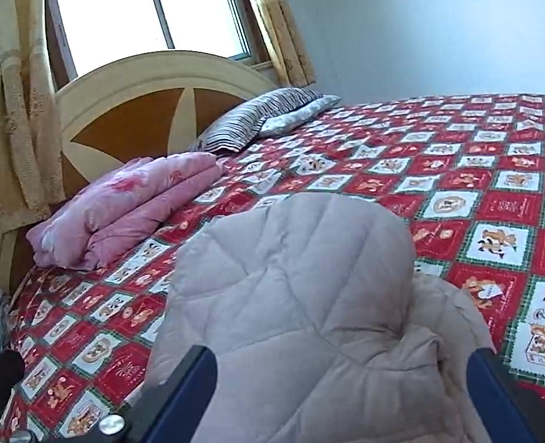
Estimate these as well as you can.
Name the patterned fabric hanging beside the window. A curtain
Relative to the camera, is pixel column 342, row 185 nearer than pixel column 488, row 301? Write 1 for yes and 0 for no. 0
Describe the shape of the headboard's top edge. Curved, like an arch
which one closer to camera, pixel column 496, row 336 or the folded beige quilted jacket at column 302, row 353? the folded beige quilted jacket at column 302, row 353
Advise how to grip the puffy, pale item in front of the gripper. Pinch a raised fold of fabric
